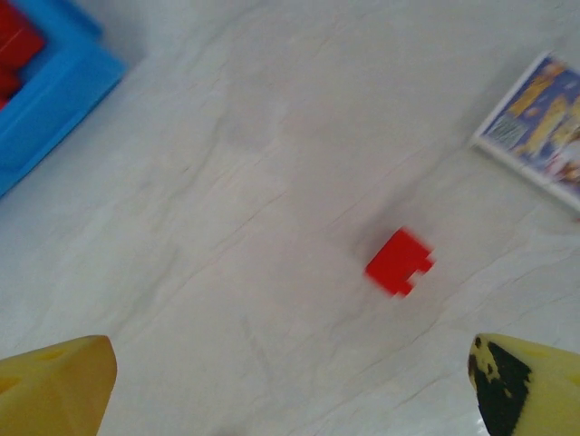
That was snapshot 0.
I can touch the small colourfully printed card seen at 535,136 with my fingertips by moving 0.130 m to the right, 0.029 m up and 0.119 m forward.
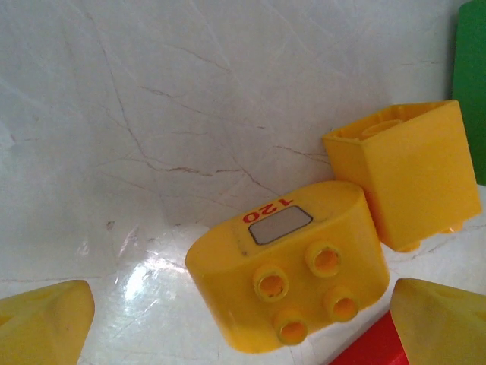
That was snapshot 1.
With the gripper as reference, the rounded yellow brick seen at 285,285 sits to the right.
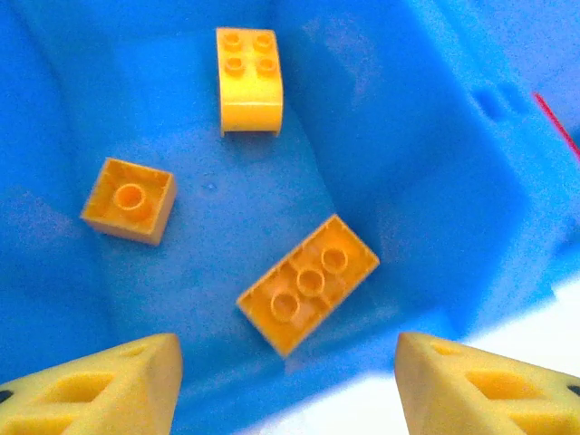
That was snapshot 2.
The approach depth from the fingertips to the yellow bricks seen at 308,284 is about 0.065 m.
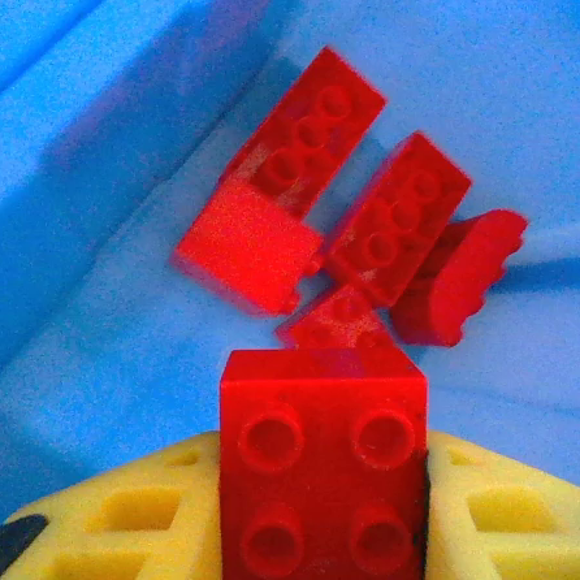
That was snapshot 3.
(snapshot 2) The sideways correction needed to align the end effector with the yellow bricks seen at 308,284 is 0.010 m to the right.
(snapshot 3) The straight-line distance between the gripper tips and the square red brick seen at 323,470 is 0.019 m.
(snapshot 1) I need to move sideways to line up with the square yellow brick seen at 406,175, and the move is 0.050 m to the right.
